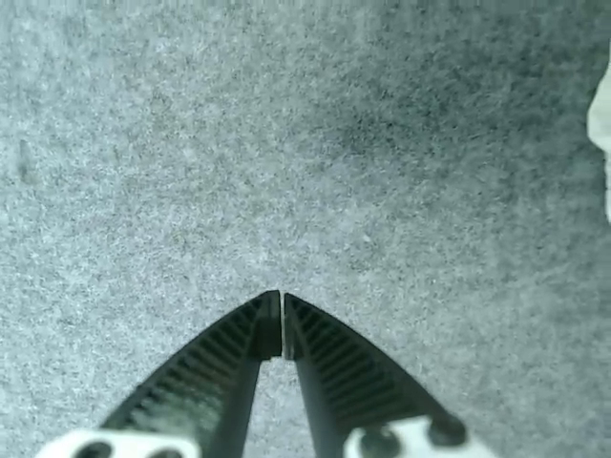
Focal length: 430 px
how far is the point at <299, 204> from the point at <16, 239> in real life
147 mm.

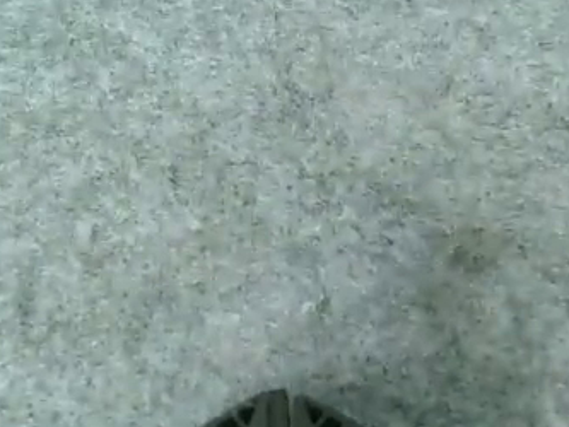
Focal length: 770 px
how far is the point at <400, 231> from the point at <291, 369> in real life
43 mm.

